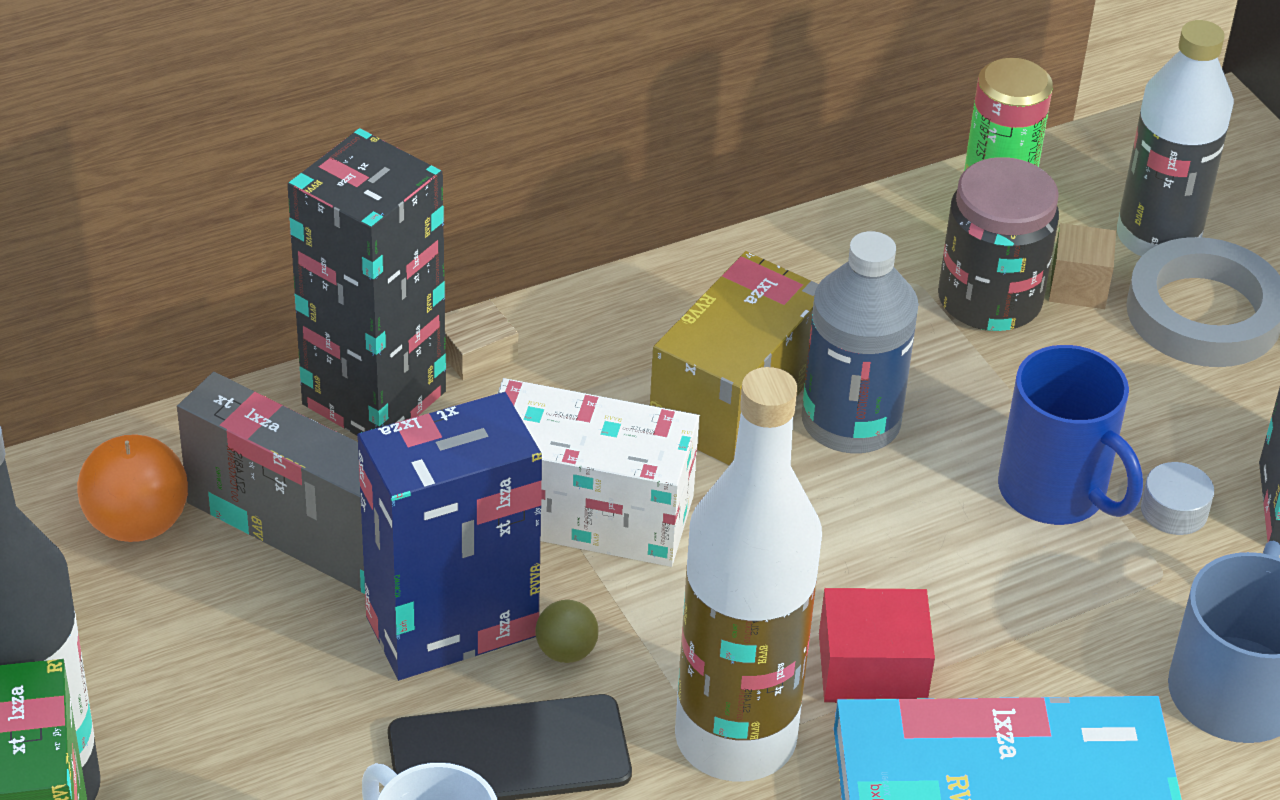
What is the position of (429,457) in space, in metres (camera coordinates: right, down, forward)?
(-0.125, 0.034, 1.685)

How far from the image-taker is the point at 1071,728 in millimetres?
1736

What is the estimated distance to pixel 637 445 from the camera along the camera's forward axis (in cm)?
182.4

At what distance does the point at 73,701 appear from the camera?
163.3cm

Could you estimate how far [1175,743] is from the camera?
1768 mm

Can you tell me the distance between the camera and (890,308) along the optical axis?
1859mm

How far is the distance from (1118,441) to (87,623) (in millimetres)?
671

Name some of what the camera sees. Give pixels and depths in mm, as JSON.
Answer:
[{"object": "block", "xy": [876, 644], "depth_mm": 1758}]

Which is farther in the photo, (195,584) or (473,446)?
(195,584)

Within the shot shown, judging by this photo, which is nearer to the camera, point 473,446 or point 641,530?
point 473,446

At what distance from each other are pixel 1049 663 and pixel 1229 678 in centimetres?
12.5

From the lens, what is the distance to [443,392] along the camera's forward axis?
6.434 feet

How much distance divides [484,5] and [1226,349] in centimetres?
60.3

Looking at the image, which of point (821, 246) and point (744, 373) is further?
point (821, 246)

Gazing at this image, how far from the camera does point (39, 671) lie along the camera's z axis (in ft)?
5.128

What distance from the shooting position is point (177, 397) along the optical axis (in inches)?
76.81

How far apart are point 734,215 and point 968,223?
0.465 metres

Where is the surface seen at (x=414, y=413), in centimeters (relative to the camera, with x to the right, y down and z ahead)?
(-15.4, 0.9, 194.0)
